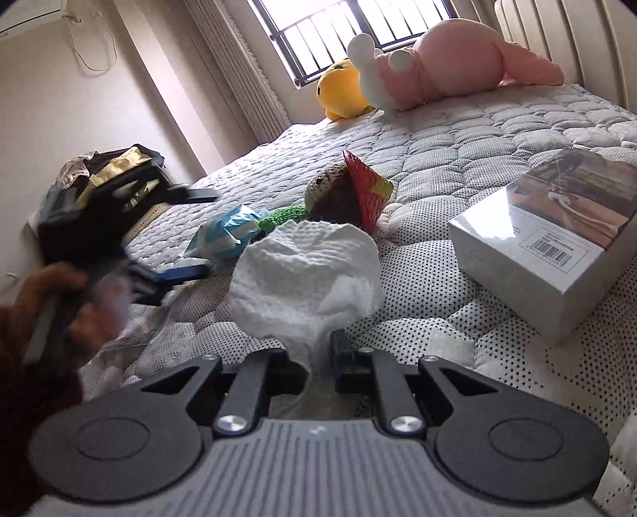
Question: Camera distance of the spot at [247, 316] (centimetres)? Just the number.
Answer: 10.5

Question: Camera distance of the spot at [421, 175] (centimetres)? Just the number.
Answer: 29.4

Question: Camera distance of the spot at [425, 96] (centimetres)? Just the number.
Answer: 60.4

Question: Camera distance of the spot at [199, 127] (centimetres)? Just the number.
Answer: 186.5

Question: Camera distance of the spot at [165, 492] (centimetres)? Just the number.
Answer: 3.4

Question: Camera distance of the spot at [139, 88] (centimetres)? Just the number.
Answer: 148.7

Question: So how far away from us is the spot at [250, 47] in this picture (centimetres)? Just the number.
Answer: 188.6

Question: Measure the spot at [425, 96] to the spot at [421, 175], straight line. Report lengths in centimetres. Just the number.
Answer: 46.9

